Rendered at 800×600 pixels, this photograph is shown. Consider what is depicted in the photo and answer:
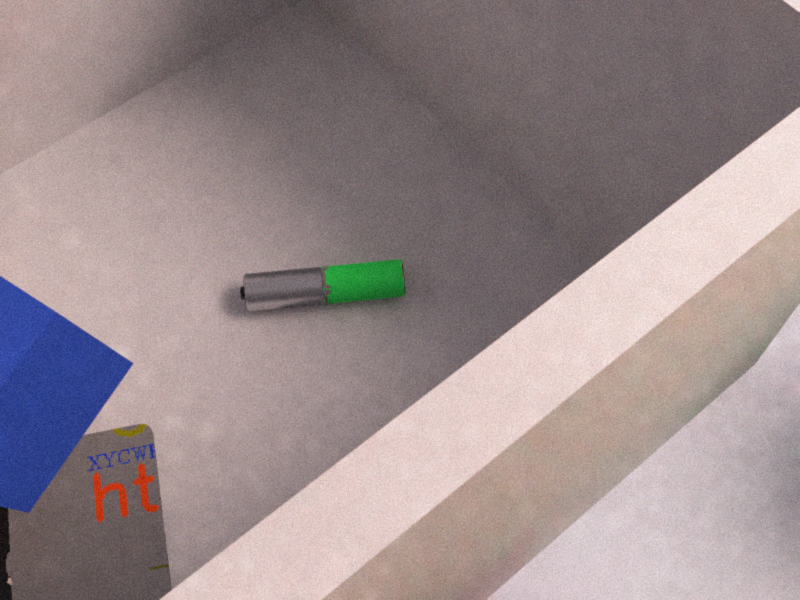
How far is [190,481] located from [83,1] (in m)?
0.135

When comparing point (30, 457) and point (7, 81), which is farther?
point (7, 81)

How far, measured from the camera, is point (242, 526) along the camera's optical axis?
256 millimetres

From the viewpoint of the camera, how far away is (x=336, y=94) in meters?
0.324

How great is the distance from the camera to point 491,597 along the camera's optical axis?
0.823ft

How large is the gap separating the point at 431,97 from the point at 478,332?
7.9 centimetres

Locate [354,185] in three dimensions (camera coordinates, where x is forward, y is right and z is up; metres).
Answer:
(0.307, -0.014, 0.034)

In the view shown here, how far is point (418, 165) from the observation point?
0.311 metres

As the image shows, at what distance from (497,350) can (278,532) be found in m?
0.041

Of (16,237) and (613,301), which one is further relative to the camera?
(16,237)

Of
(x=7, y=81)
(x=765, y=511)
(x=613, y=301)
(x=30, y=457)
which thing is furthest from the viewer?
(x=7, y=81)

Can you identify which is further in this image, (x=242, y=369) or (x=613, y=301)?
(x=242, y=369)

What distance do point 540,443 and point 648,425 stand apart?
76 millimetres

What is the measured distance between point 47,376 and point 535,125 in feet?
0.485

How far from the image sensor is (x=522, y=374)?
0.486 feet

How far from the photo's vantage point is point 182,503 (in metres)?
0.259

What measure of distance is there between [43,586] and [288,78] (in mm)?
169

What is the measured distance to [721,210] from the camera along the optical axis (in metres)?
0.163

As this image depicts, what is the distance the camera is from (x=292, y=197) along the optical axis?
305 millimetres

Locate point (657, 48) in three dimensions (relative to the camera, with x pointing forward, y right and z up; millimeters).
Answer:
(220, 55, 54)

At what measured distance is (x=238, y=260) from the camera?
0.294 metres

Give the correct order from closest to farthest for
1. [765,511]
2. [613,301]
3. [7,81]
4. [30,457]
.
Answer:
1. [613,301]
2. [30,457]
3. [765,511]
4. [7,81]

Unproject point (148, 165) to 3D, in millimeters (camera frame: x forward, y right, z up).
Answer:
(310, -76, 41)
